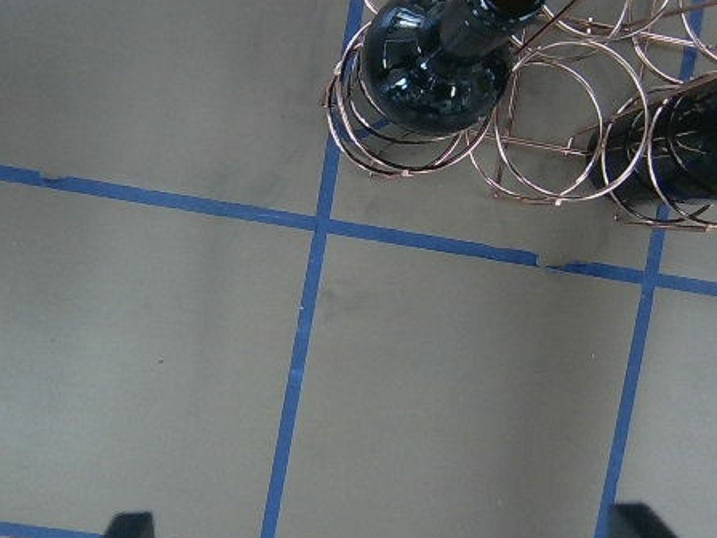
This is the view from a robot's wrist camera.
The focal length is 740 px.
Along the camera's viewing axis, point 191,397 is 50.7cm out.
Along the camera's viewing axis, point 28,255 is 48.4cm out.
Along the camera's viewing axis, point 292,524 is 52.4cm out.
